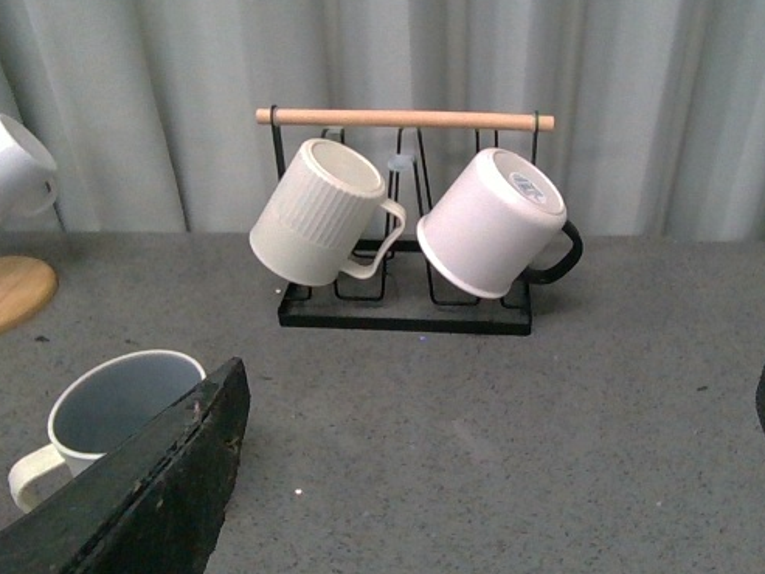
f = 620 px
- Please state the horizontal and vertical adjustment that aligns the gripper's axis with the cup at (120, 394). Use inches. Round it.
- left by 8 in; down by 8 in
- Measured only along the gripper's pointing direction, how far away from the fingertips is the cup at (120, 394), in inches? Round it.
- 8 in
